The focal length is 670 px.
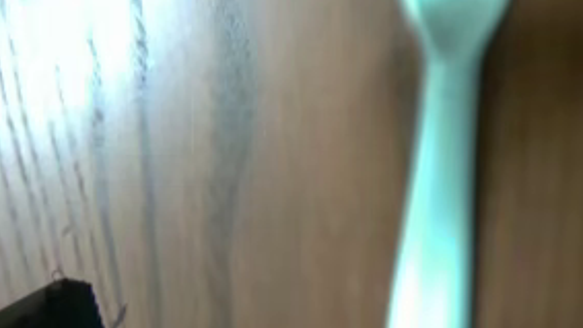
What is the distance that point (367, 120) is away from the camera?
0.590 ft

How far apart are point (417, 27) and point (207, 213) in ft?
0.261

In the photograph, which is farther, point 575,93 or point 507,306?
point 507,306

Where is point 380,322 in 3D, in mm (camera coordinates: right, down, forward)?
(27, 47, 204)

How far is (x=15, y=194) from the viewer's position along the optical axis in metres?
0.205

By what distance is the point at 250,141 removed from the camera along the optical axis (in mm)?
187

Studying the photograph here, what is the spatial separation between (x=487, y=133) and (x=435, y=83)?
0.070 feet

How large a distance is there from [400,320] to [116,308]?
85 mm

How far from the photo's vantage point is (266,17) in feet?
0.567

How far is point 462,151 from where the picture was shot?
0.174 meters

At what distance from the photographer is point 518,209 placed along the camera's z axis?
183 mm

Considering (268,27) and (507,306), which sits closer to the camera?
(268,27)

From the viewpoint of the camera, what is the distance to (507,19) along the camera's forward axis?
163mm

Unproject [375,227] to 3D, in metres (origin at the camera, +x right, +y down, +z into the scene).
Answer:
(0.024, 0.018, 0.192)

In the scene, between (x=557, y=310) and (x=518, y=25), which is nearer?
(x=518, y=25)

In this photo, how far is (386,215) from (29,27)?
0.108m

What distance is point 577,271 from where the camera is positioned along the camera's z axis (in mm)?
188

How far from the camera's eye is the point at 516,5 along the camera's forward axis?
0.529 feet

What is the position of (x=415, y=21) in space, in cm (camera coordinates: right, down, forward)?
(3.1, -3.5, 16.1)

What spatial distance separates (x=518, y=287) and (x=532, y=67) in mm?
67
